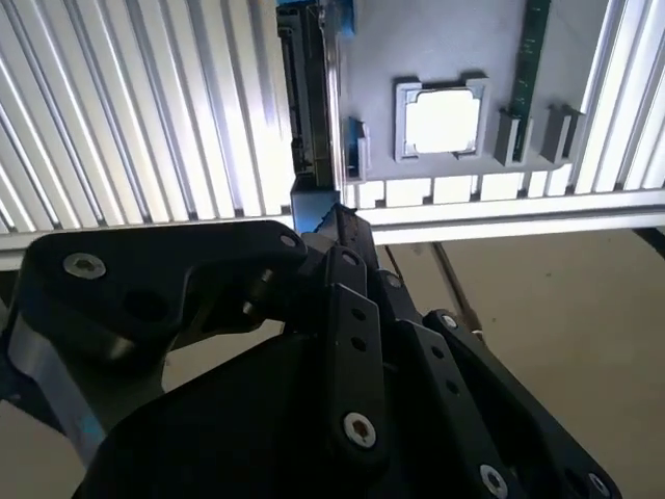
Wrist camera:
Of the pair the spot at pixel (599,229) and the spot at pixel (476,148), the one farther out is the spot at pixel (599,229).
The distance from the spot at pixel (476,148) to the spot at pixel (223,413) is 28.7 cm.
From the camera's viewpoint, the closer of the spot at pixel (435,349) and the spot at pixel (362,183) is the spot at pixel (435,349).
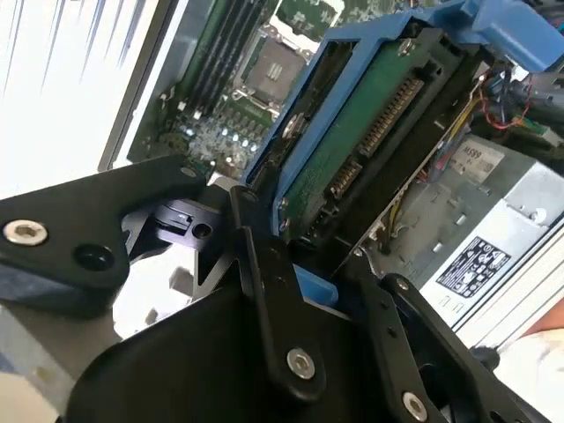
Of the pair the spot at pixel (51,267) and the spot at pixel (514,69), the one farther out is the spot at pixel (514,69).
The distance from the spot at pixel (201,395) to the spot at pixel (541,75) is 44.0 cm.
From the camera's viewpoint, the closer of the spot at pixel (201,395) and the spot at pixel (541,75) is the spot at pixel (201,395).
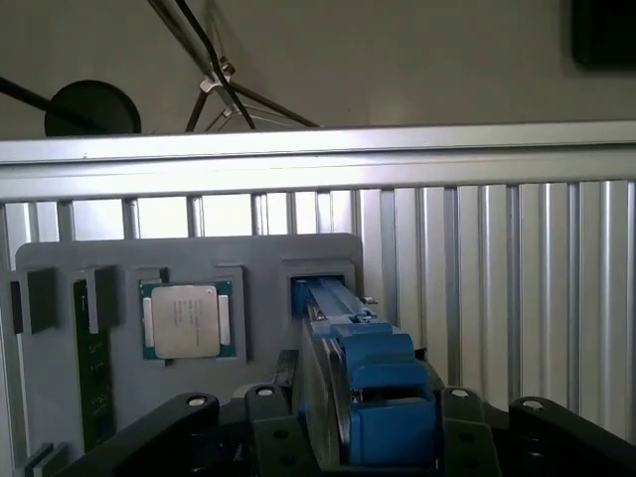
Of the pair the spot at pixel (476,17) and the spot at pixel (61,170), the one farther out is the spot at pixel (476,17).
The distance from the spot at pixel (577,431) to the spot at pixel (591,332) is 20.4 cm.
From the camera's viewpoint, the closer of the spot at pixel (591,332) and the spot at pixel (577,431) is the spot at pixel (577,431).
